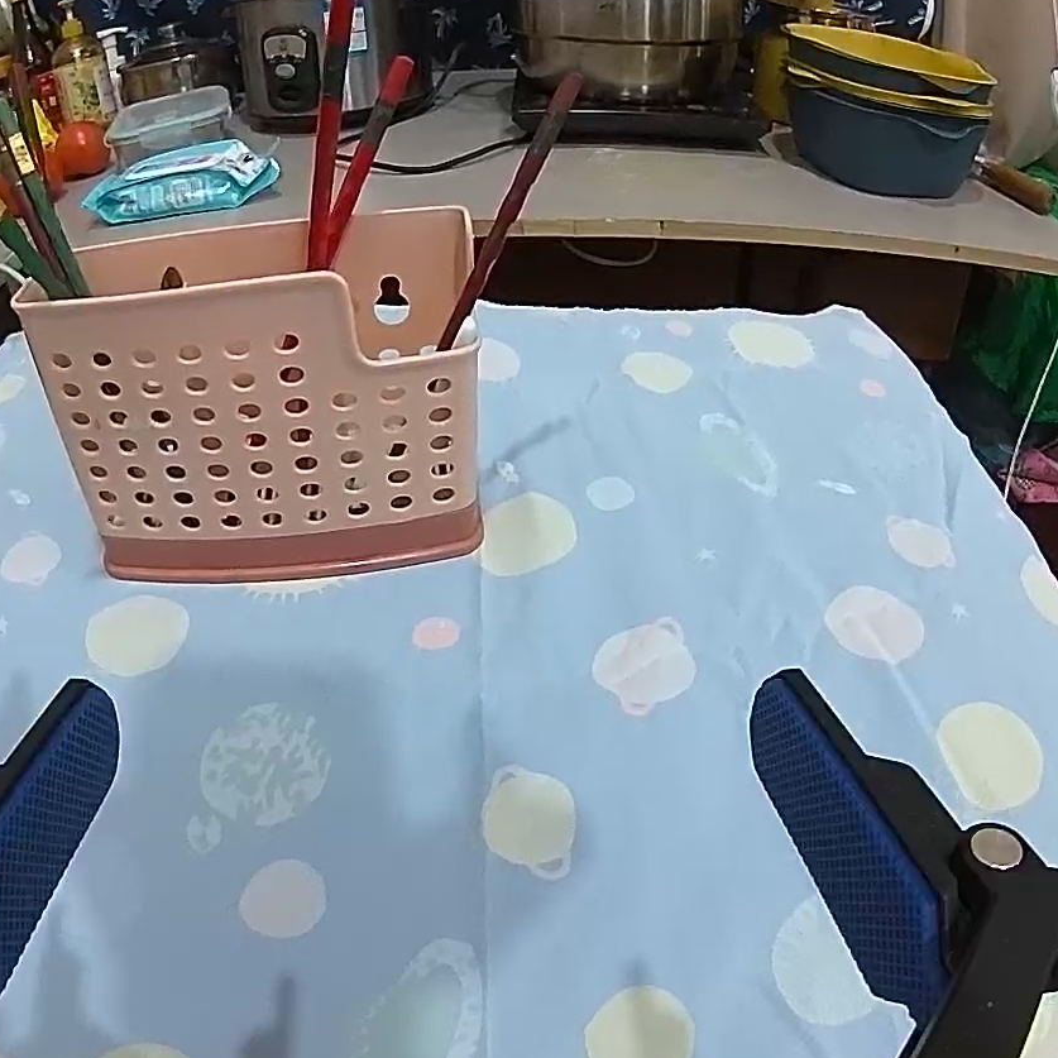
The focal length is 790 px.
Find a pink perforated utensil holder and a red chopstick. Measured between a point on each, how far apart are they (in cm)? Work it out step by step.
Pink perforated utensil holder: at (239, 425), depth ≈ 30.8 cm
Red chopstick: at (569, 89), depth ≈ 29.8 cm
Difference in the image plane ≈ 19.5 cm
Depth difference = 30.8 - 29.8 = 1.0 cm
Straight-line distance = √(difference in the image plane² + depth difference²) = √(19.5² + 1.0²) = 19.5 cm
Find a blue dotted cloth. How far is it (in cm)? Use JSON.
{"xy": [435, 938], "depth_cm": 22.3}
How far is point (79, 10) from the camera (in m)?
1.072
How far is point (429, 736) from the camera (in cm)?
28.5
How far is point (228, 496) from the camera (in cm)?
33.3
